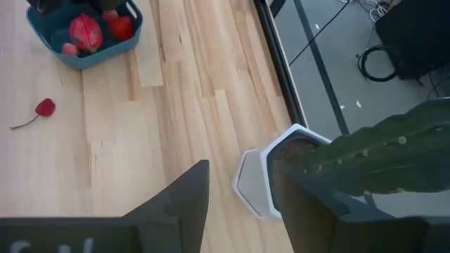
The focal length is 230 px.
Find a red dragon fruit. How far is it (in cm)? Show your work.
Pixel: (85, 30)
Edge pixels: (75, 44), (96, 23)
Span in the image = sqrt((96 - 75)^2 + (44 - 23)^2) = 30 px
Actual span ≈ 5.0 cm
Depth = focal length * actual span / span in the image = 230 * 5.0 / 30 = 38.3 cm
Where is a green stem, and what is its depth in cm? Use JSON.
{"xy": [15, 127], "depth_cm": 34.1}
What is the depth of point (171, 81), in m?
0.438
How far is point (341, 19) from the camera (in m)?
1.984
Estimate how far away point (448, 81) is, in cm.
213.0
